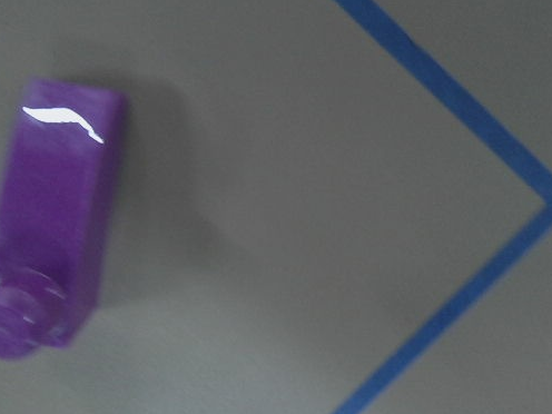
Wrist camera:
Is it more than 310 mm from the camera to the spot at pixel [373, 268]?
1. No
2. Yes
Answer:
1
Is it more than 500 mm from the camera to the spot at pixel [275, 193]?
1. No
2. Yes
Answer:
1
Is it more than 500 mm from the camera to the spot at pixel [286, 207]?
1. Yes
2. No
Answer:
2
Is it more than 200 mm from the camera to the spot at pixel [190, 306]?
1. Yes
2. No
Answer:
1
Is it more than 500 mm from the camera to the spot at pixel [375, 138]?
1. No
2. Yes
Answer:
1
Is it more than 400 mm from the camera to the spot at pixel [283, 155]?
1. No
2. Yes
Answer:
1
